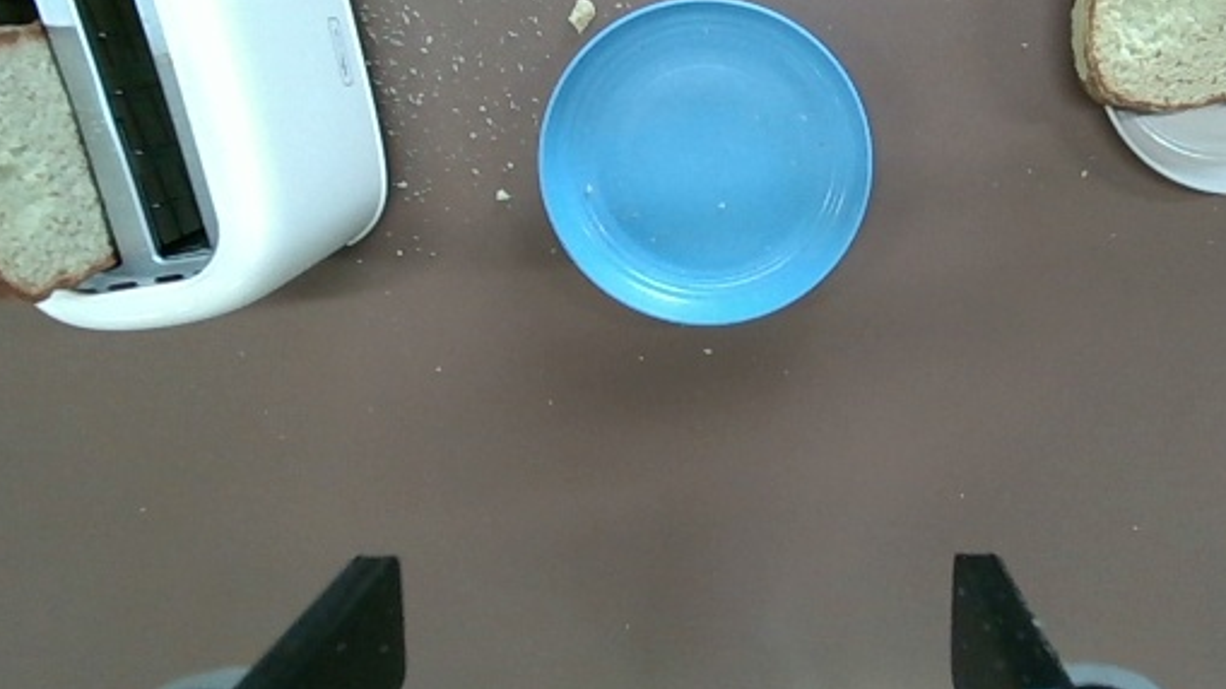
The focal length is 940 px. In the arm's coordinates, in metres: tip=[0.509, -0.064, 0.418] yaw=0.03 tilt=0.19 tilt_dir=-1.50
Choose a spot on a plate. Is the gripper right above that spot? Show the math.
Plate: pixel (702, 133)
Going straight down, the gripper lands at: (716, 137)
Error right in the picture: about -0.008 m
Error up in the picture: about 0.002 m
Picture right, in the arm's axes = (cos(yaw), sin(yaw)) = (cos(0.03), sin(0.03)) = (1.000, 0.030)
Picture up, in the arm's axes = (-sin(yaw), cos(yaw)) = (-0.030, 1.000)
Move = error right * picture right + error up * picture up = -0.008 * (1.000, 0.030) + 0.002 * (-0.030, 1.000) = (-0.008, 0.002) m
Target = tip + move = (0.509, -0.064) + (-0.008, 0.002) = (0.501, -0.062) m
Length of the move = sqrt((-0.008)^2 + 0.002^2) = 0.008 m
Lined up (within 0.02 m)? 0.008 < 0.02, so yes
